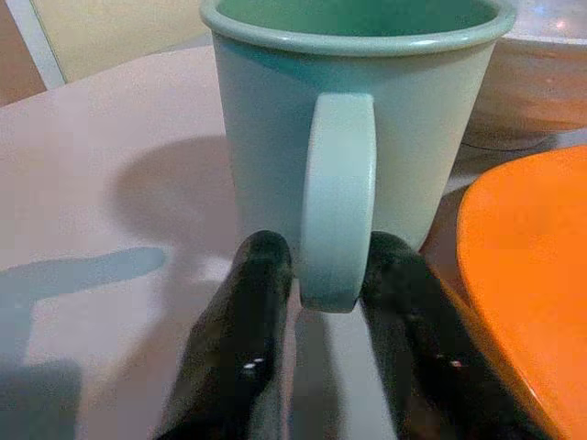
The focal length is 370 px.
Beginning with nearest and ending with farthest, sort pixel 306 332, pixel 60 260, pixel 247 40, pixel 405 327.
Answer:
pixel 405 327 → pixel 247 40 → pixel 306 332 → pixel 60 260

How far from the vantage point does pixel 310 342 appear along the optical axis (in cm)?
10.7

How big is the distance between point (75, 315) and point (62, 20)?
282 mm

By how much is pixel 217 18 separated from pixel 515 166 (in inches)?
5.07

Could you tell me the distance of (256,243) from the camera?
0.294ft

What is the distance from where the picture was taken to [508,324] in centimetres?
10.4

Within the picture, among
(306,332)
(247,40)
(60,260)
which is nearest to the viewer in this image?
(247,40)

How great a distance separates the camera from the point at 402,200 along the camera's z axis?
0.120 metres

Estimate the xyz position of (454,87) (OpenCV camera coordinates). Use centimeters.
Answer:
(4.2, -3.3, 9.6)

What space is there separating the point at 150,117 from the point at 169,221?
9.8cm

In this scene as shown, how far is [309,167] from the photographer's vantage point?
70 millimetres

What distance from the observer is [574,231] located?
0.137 meters

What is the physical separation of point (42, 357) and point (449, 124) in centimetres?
13.5

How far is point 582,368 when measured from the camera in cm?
9.8

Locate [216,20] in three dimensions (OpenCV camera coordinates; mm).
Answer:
(-19, -49, 93)

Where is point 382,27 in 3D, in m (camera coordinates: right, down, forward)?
(0.035, -0.073, 0.143)

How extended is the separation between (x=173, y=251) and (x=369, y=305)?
0.082m

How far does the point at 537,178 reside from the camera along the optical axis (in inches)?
5.88

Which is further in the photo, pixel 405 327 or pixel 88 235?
pixel 88 235

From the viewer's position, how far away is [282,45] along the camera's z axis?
8.2 centimetres

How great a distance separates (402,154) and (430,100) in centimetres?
1.6

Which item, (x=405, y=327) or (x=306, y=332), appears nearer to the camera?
(x=405, y=327)

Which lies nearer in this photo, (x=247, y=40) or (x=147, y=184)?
(x=247, y=40)
